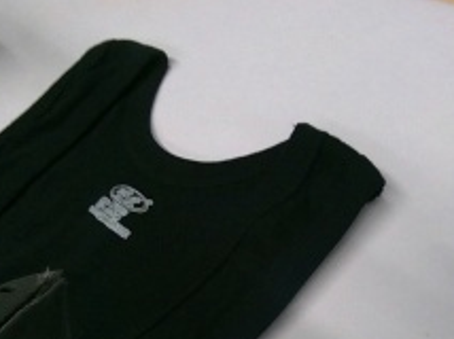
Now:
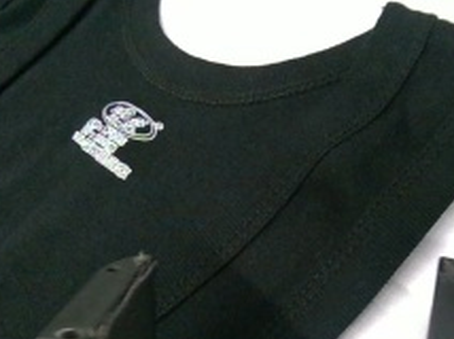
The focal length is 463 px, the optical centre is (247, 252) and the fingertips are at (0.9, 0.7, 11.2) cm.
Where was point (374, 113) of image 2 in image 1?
[287, 195]
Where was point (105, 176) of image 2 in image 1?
[112, 237]
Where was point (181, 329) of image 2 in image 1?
out of view
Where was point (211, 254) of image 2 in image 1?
[182, 287]
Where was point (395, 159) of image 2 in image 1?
[299, 225]
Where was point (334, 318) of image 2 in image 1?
[247, 336]
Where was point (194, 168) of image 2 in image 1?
[172, 231]
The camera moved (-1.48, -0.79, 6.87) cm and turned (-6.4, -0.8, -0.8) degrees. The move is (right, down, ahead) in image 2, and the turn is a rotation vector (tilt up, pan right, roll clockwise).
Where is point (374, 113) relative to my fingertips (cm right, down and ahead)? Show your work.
In image 1: (287, 195)
Lens distortion: small
With the camera's turn undone = (287, 195) rotated by (6.4, 0.8, 0.8) degrees = (296, 142)
Disparity in x = 296 - 374 = -78 px
Pixels from centre = 296 - 247 = 49 px
Depth = (focal length * move right - pixels from centre * move ahead) / disparity = (463 * (-1.48) - 49 * 6.87) / (-78) = (-685.24 - 336.63) / (-78) = -1021.87 / (-78) = 13.1 cm
Right of the camera = (x - centre x) * depth / focal length = (374 - 247) * 13.1 / 463 = 3.6 cm
Down from the camera = (y - centre y) * depth / focal length = (113 - 252) * 13.1 / 463 = -3.9 cm
From the fingertips = (right, down, depth) - fingertips = (3.6, -3.9, 13.1) - (0.9, 0.7, 11.2) = (2.7, -4.6, 1.9) cm
If I closed now, would that point be between the fingertips? no
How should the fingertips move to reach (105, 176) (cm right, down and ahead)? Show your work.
In image 1: (112, 237)
Lens distortion: small
With the camera's turn undone = (112, 237) rotated by (6.4, 0.8, 0.8) degrees = (118, 183)
Disparity in x = 118 - 105 = 13 px
Pixels from centre = 118 - 247 = -129 px
Depth = (focal length * move right - pixels from centre * move ahead) / disparity = (463 * (-1.48) - (-129) * 6.87) / 13 = (-685.24 - (-886.23)) / 13 = 200.99 / 13 = 15.5 cm
Right of the camera = (x - centre x) * depth / focal length = (105 - 247) * 15.5 / 463 = -4.8 cm
Down from the camera = (y - centre y) * depth / focal length = (176 - 252) * 15.5 / 463 = -2.5 cm
From the fingertips = (right, down, depth) - fingertips = (-4.8, -2.5, 15.5) - (0.9, 0.7, 11.2) = (-5.7, -3.2, 4.3) cm
If I closed now, would that point be between the fingertips? no
